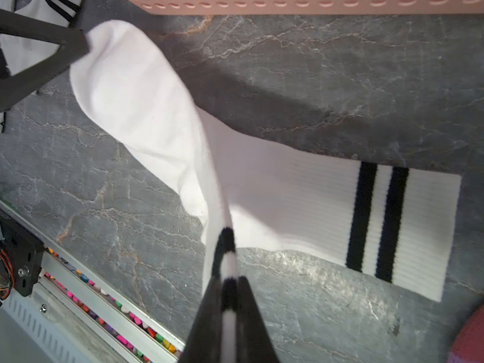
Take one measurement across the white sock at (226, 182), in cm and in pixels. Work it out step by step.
Actual size ≈ 25.4 cm
Opposite edges: (94, 122), (443, 282)
Size in the image = √((443 - 94)² + (282 - 122)²) = 384 px
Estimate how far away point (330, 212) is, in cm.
18.2
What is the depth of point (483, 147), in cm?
14.9
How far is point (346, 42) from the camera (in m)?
0.178
